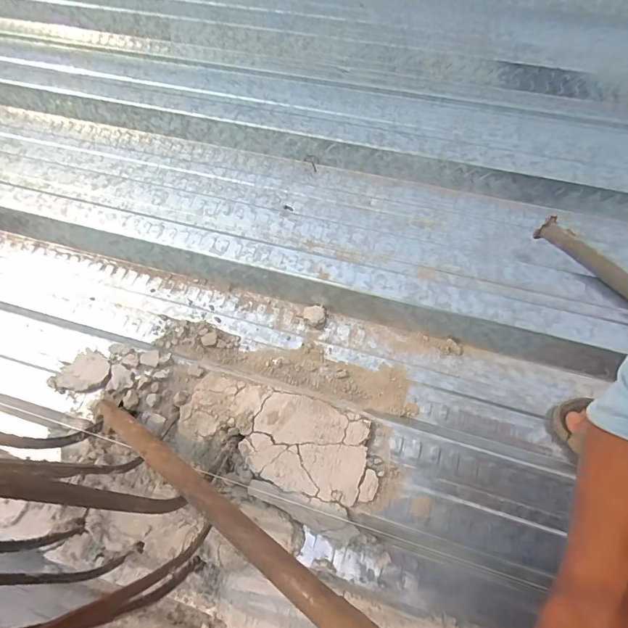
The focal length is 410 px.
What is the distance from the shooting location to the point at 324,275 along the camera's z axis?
70.4 cm

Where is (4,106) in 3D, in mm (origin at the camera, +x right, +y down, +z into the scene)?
(-774, -518, 1019)

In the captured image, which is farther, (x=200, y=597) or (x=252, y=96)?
(x=252, y=96)

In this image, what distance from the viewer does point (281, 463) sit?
0.560 metres

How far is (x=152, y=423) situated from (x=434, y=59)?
3.211 ft

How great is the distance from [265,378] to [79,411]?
0.281 meters

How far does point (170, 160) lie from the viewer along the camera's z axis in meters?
0.907

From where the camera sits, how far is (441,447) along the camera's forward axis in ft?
1.873

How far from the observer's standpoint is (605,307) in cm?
65.4

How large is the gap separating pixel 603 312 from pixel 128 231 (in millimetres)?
834

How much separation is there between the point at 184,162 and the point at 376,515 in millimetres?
794

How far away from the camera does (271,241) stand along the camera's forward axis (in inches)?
29.33

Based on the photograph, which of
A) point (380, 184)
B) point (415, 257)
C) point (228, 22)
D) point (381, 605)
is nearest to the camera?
point (381, 605)

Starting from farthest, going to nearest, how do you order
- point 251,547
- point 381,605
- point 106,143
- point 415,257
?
point 106,143
point 415,257
point 381,605
point 251,547

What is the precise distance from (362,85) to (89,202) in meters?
0.658

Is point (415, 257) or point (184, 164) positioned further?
point (184, 164)

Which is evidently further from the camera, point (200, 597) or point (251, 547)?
point (200, 597)

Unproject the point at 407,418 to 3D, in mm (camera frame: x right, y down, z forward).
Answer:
(147, 163, 637)

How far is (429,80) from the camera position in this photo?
3.070 feet

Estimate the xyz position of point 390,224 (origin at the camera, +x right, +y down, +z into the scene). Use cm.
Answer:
(15.1, -17.7, 80.3)

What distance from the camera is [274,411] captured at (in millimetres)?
589

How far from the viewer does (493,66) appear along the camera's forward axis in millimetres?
918

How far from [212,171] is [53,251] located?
362 mm
